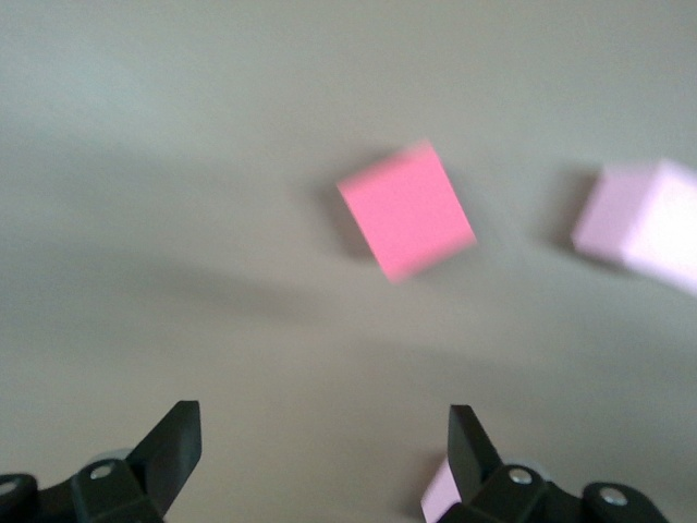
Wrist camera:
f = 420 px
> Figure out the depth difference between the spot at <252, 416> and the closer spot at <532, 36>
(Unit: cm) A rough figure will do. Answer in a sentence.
The spot at <252, 416> sits 5 cm further back.
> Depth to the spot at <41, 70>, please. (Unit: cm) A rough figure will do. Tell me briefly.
29 cm or so.
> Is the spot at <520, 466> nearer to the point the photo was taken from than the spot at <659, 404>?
Yes
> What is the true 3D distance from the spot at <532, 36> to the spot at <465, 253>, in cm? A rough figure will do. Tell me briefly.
16 cm or so.
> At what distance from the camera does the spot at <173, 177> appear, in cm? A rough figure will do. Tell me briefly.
30 cm, roughly.
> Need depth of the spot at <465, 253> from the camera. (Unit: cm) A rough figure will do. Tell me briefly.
Approximately 32 cm.
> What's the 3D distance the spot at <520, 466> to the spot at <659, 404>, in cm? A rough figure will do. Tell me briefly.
Just about 32 cm.
